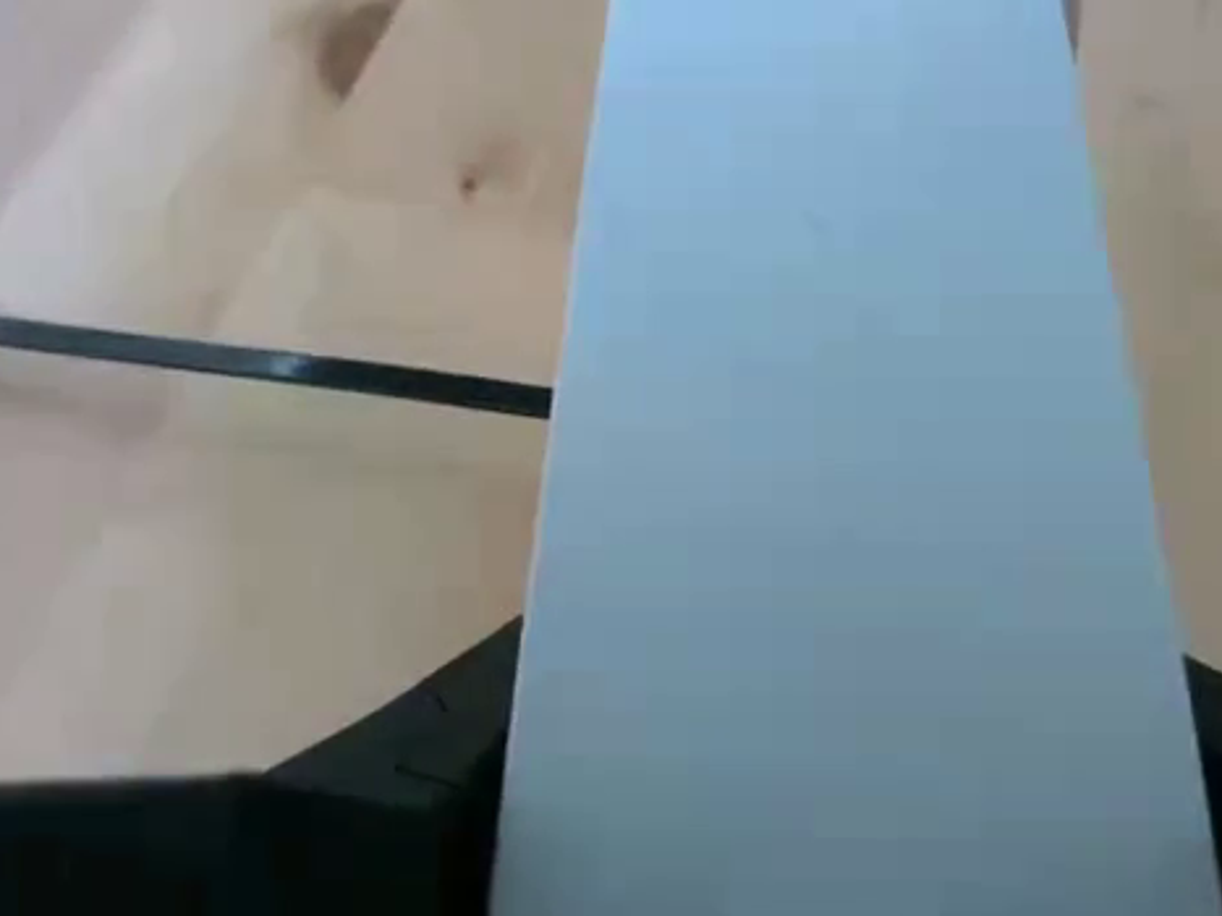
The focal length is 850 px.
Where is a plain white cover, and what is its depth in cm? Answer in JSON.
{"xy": [854, 741], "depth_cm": 6.8}
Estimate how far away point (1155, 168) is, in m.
0.180
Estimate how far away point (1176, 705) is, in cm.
6.8
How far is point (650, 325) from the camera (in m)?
0.085
